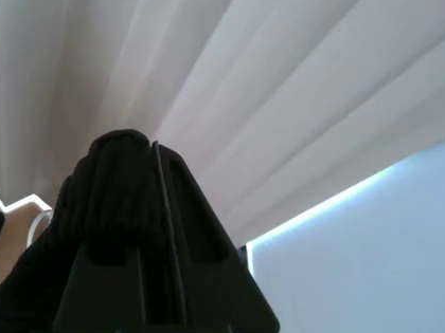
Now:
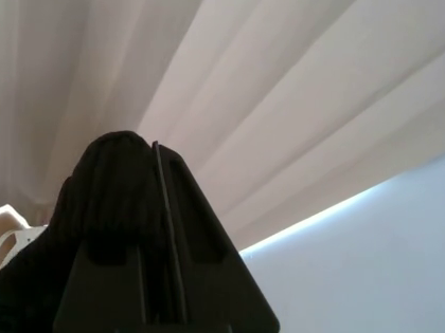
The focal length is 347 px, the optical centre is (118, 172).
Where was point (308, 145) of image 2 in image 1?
[321, 131]
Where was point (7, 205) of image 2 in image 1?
[33, 195]
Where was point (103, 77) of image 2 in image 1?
[138, 69]
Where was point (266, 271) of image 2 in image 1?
[279, 256]
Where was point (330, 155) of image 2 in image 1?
[341, 142]
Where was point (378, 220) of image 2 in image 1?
[386, 202]
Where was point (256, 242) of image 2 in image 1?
[270, 230]
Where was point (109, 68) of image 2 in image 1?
[144, 60]
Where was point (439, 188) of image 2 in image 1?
[442, 170]
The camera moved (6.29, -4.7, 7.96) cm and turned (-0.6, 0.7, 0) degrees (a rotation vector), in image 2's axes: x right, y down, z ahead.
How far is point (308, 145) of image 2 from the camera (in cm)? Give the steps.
In image 1: (321, 131)
Lens distortion: small
Without the rotation = (321, 131) rotated by (0.6, -0.7, 0) degrees = (316, 128)
Parallax in y = 128 - 145 = -17 px
Pixels from centre = 128 - 172 = -44 px
Depth = (focal length * move down - pixels from centre * move ahead) / parallax = (347 * (-4.7) - (-44) * 7.96) / (-17) = (-1630.9 - (-350.24)) / (-17) = -1280.66 / (-17) = 75.3 cm
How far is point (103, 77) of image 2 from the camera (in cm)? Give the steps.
In image 1: (138, 69)
Lens distortion: small
Without the rotation = (138, 69) rotated by (0.6, -0.7, 0) degrees = (134, 65)
Parallax in x = 134 - 103 = 31 px
Pixels from centre = 134 - 118 = 16 px
Depth = (focal length * move right - pixels from centre * move ahead) / parallax = (347 * 6.29 - 16 * 7.96) / 31 = (2182.63 - 127.36) / 31 = 2055.27 / 31 = 66.3 cm
